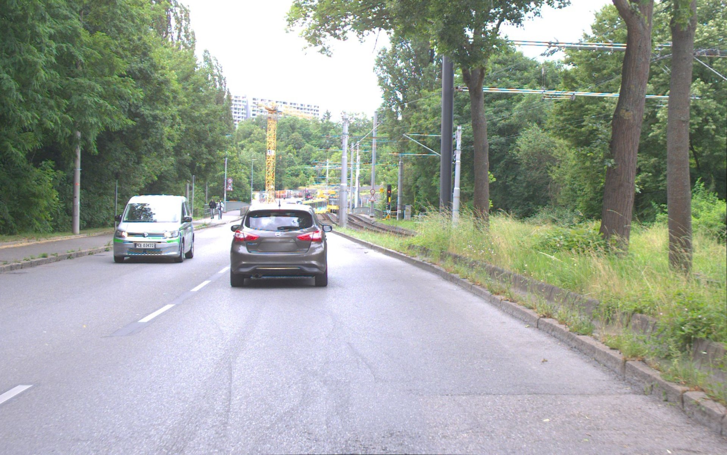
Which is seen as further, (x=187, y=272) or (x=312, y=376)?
(x=187, y=272)

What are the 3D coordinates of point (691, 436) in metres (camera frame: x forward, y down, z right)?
(8.68, 1.41, 2.21)

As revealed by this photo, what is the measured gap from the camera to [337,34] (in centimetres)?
3142

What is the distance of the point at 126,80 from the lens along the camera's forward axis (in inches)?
1749

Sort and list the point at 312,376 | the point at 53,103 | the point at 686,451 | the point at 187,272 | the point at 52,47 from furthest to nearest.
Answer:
the point at 53,103
the point at 52,47
the point at 187,272
the point at 312,376
the point at 686,451

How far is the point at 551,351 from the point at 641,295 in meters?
1.24

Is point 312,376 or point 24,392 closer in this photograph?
point 24,392

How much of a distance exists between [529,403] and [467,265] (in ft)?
52.9

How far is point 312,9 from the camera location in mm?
33294

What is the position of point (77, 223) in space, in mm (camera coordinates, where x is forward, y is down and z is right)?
(53659, 42, -11726)

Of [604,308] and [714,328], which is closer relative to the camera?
[714,328]

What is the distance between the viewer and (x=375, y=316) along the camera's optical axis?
17.8m

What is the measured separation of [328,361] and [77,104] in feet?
97.9

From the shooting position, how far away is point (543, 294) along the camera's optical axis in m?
17.4

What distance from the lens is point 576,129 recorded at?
69.2 m

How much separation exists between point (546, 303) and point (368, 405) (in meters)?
7.72

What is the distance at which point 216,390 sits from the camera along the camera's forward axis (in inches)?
417

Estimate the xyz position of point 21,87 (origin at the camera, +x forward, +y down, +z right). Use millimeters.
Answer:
(33694, -3485, -8809)

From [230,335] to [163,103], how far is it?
39259 millimetres

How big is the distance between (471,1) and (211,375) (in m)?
16.0

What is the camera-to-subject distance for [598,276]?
52.9ft

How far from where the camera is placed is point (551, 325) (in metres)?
15.6

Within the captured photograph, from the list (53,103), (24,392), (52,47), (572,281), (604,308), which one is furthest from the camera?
(53,103)
